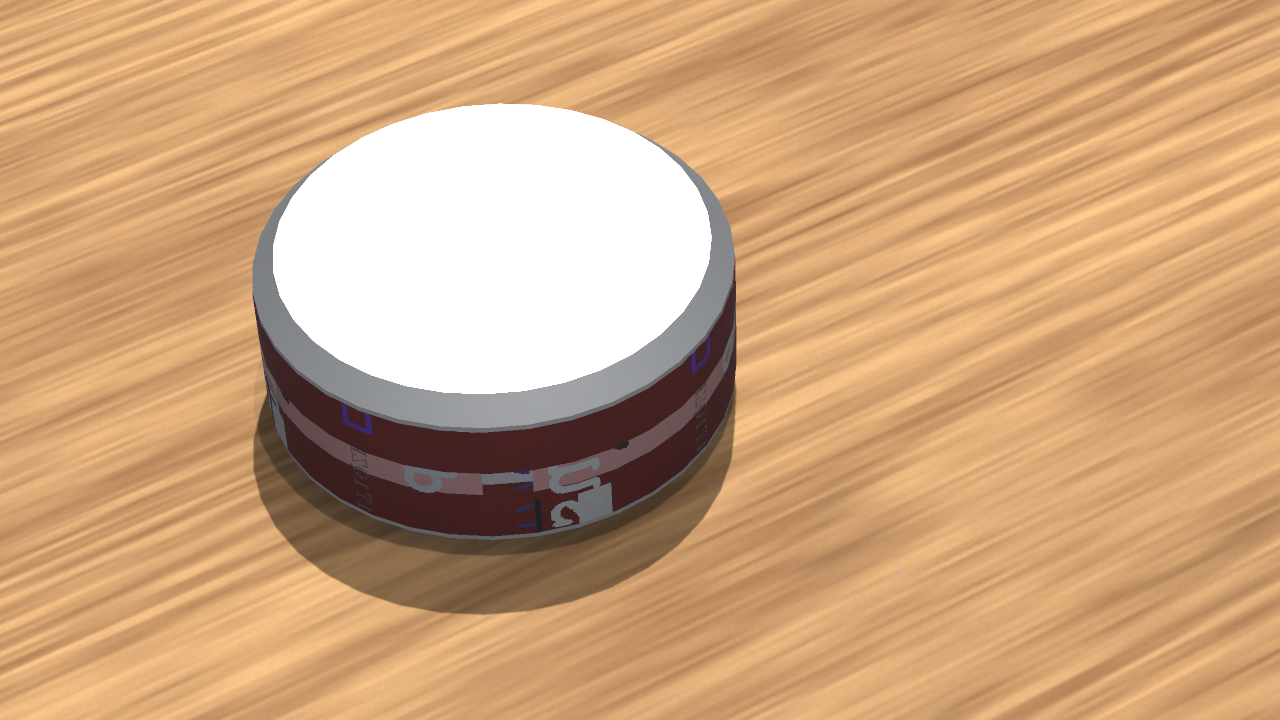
**Say the depth of the point at (x=214, y=142). Reply in plain English.**
64.6 cm or so.

**How do the point at (x=498, y=221) and the point at (x=114, y=36) compare, which is closer to the camera? Reply in plain English.**
The point at (x=498, y=221), by the look of it.

**Is the point at (x=664, y=119) nearer the camera than the point at (x=359, y=557) is?**
No

**What is the depth value of the can near (x=497, y=321)? Reply in plain English.**
55.3 cm.

